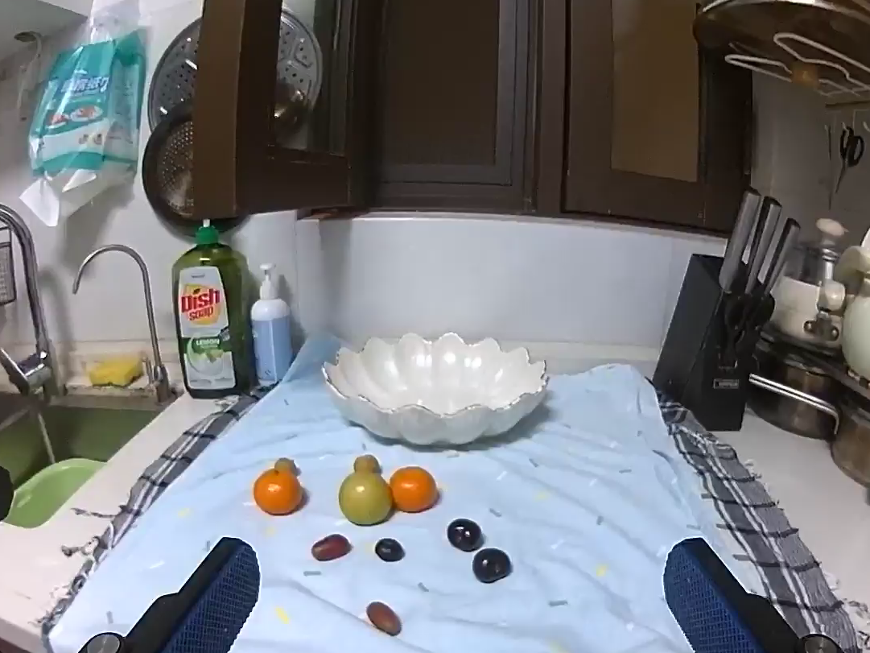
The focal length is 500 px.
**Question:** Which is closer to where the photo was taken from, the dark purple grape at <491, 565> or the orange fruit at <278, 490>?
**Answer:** The dark purple grape

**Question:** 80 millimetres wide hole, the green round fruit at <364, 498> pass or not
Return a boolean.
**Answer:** True

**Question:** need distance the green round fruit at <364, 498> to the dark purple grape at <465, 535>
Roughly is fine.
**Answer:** About 93 millimetres

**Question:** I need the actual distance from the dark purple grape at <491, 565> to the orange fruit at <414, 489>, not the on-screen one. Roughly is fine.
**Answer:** About 113 millimetres

